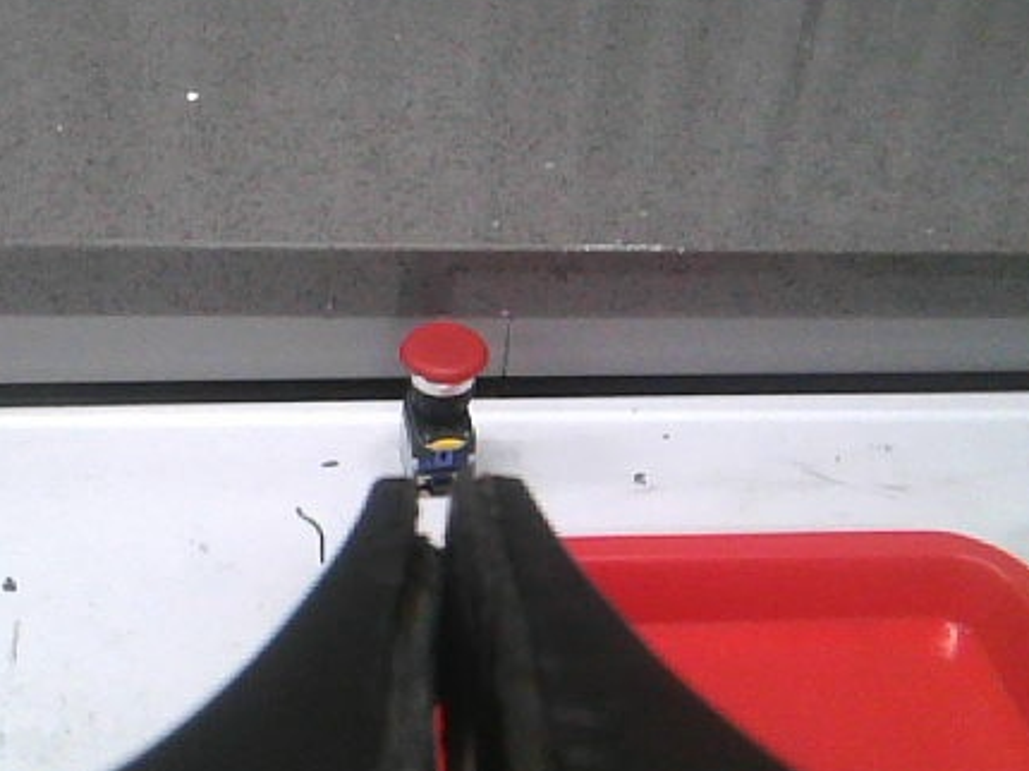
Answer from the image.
* **the red button_width (centimetres):** 3.8
* **the red button located at (443, 353) ↔ the red tray located at (912, 669) distance (centimetres):** 22.8
* **the red button distance from viewpoint (centimetres):** 50.9
